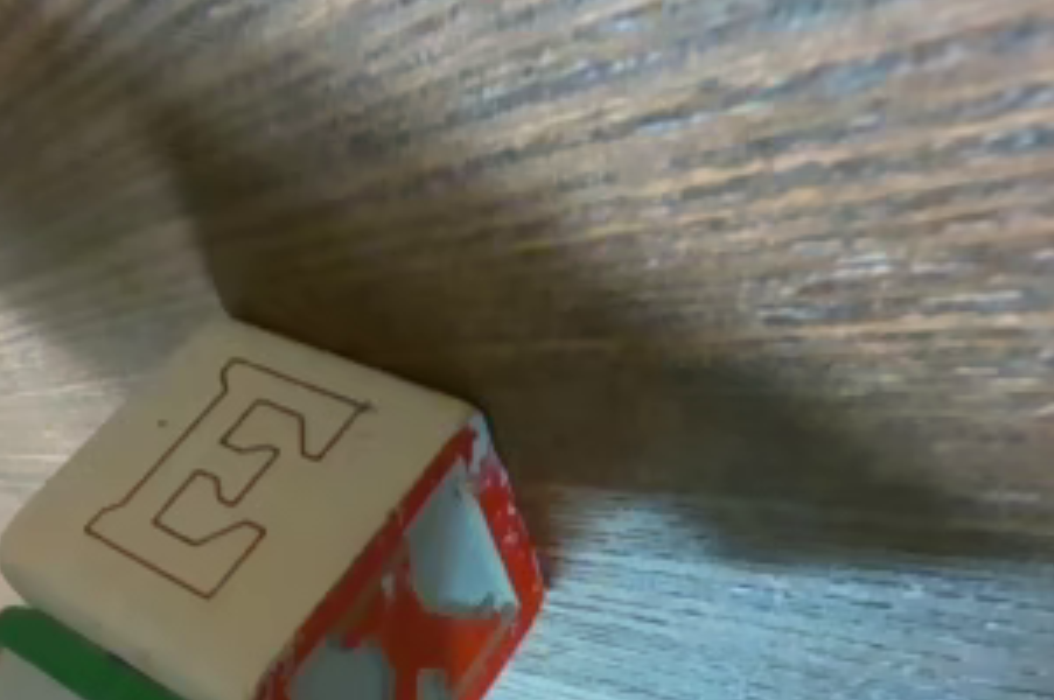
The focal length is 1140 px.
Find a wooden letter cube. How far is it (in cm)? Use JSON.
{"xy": [271, 537], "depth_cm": 8.3}
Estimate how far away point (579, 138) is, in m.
0.060
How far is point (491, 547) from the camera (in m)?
0.095
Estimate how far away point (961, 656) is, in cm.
7.5
